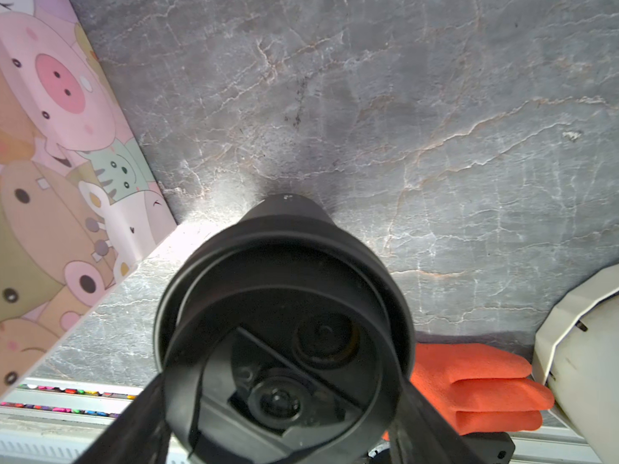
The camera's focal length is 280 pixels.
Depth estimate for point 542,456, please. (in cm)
30.3cm

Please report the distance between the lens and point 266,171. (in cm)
19.5cm

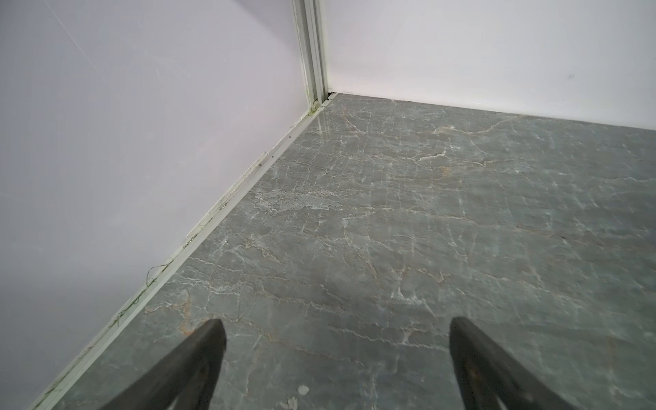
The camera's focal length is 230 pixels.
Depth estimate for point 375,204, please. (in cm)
26.1cm

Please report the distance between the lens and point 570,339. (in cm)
16.2cm

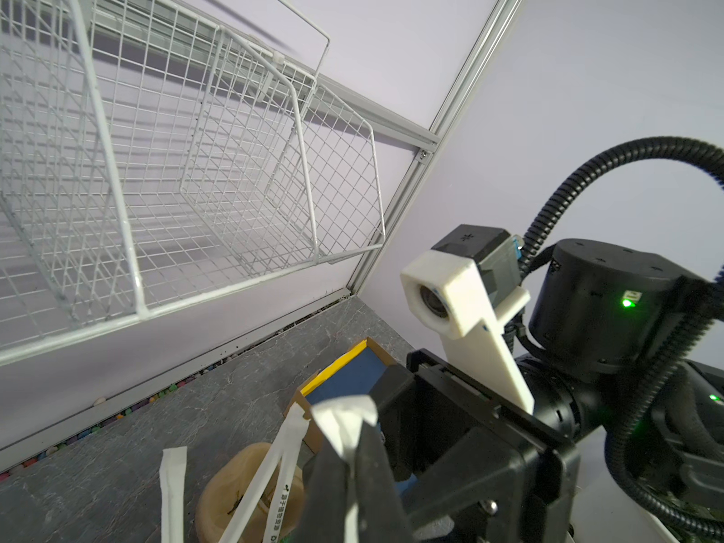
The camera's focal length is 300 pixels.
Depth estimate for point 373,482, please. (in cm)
6.9cm

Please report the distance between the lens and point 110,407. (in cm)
35.0cm

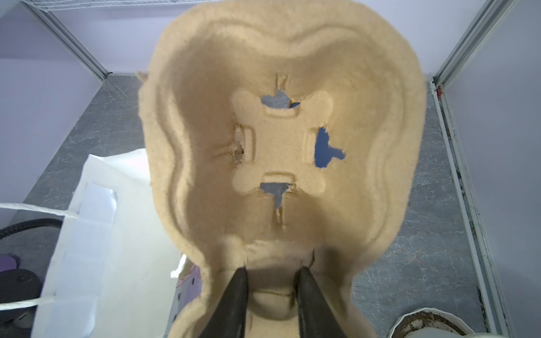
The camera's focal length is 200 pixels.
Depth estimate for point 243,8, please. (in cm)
6.0cm

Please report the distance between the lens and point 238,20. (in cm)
6.2cm

